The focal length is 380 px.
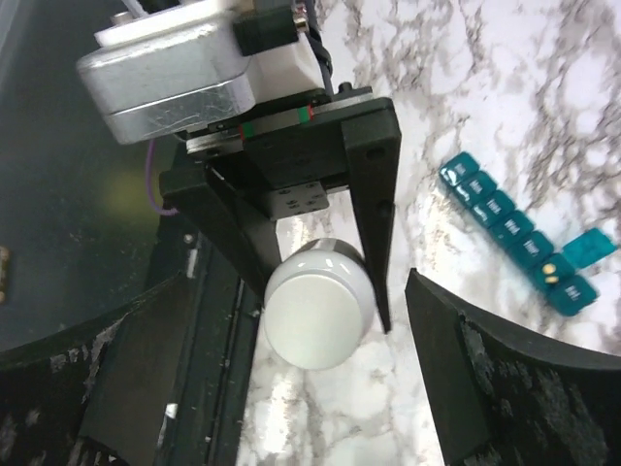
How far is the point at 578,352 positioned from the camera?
0.073 meters

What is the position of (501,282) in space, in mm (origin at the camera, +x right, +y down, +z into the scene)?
(204, 51, 411)

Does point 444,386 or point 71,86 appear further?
point 71,86

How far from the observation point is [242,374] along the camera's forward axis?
43.9 centimetres

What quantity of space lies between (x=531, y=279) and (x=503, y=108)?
210mm

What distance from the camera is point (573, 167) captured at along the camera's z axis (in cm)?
42.7

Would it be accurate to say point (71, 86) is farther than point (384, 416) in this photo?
Yes

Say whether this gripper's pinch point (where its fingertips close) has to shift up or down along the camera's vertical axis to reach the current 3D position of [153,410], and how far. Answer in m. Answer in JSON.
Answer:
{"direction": "down", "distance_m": 0.033}

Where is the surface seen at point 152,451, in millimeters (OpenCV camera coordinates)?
(-48, 65, 113)

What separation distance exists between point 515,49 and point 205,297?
498 mm

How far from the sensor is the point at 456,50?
0.492 m

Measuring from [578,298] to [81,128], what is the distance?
680 millimetres

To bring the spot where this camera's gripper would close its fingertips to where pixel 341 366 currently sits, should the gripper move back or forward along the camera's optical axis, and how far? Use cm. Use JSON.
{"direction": "forward", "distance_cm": 27.0}

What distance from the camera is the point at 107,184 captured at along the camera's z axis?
0.534 meters

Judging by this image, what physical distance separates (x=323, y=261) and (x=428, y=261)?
0.964 feet

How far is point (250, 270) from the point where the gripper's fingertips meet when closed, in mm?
48

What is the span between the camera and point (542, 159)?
17.15 inches

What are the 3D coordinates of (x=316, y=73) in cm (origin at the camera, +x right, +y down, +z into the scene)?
(0.1, -6.1, 14.2)

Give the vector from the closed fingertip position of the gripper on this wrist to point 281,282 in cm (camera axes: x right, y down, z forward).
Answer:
(-0.6, -0.1, 0.1)

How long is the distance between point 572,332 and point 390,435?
0.705ft

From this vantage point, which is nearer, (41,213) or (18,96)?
(41,213)

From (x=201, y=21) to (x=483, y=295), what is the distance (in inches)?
15.80

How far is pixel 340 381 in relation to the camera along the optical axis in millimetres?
415

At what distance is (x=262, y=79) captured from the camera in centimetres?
13.1

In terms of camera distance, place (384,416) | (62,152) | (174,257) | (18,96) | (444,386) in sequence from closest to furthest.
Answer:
(444,386) → (384,416) → (174,257) → (62,152) → (18,96)

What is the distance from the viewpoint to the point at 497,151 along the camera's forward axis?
0.448 m

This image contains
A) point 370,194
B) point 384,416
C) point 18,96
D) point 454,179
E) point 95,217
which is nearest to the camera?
point 370,194
